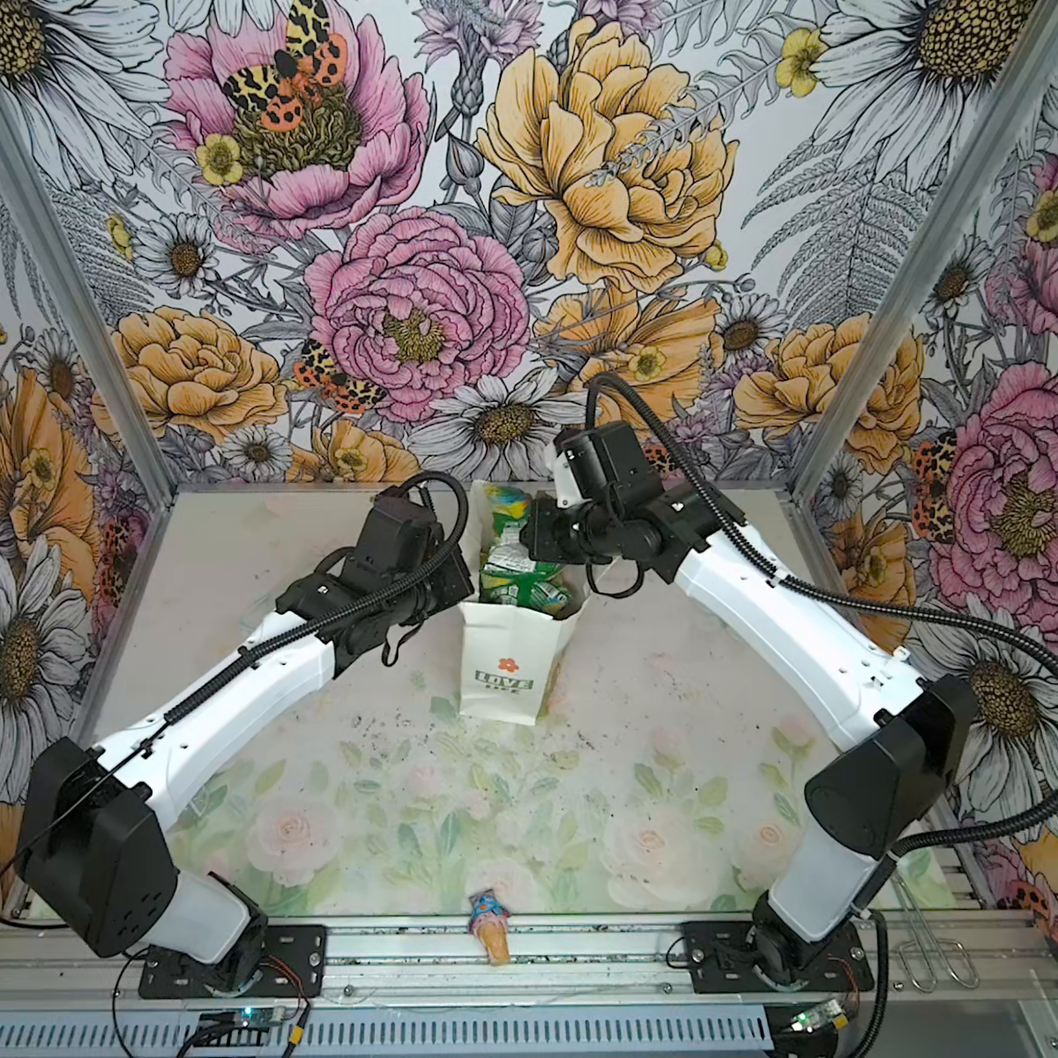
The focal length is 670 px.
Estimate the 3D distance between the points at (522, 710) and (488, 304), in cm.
59.5
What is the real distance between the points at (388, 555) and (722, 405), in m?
0.79
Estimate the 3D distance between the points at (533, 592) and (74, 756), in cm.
55.8
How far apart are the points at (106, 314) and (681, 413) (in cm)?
93.4
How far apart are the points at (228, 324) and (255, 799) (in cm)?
69.4
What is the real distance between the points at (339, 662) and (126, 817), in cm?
20.0
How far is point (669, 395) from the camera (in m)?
1.13
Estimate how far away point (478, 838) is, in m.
0.85
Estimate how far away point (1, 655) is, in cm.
83.3
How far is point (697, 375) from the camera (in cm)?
109.8
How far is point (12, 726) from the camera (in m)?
0.86
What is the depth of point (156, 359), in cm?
106.8
